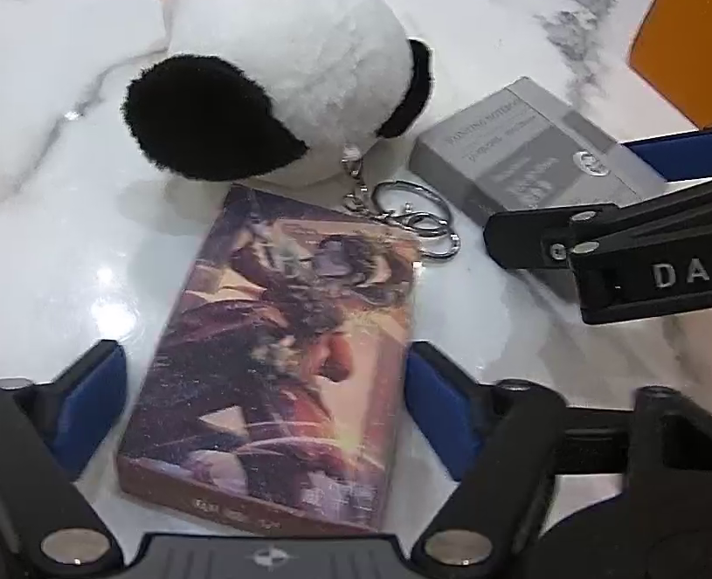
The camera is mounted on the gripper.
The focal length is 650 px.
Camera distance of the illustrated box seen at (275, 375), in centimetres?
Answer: around 14.6 centimetres
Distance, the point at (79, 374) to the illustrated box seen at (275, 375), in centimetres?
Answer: around 4.5 centimetres
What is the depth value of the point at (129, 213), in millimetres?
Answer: around 195 millimetres
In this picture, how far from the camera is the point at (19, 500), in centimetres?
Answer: around 6.7 centimetres
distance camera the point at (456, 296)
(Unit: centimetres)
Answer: around 20.6 centimetres
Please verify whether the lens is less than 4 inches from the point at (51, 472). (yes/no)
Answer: yes
